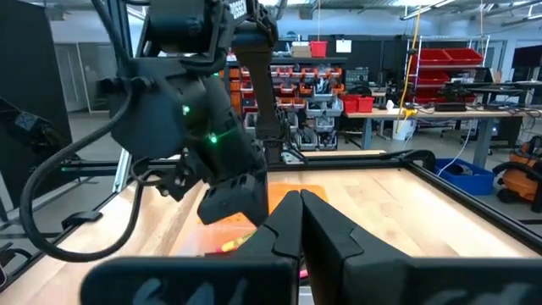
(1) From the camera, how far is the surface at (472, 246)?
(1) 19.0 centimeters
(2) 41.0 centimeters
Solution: (2) 41.0 centimeters
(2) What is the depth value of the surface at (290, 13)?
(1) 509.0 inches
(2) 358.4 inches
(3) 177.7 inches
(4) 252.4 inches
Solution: (3) 177.7 inches
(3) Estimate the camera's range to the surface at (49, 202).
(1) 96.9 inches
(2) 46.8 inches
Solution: (1) 96.9 inches
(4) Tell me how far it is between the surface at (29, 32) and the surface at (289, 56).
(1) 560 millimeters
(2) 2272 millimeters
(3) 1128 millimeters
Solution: (2) 2272 millimeters
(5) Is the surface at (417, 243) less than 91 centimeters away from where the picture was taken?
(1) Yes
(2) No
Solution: (1) Yes
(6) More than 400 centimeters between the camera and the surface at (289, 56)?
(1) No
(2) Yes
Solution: (1) No
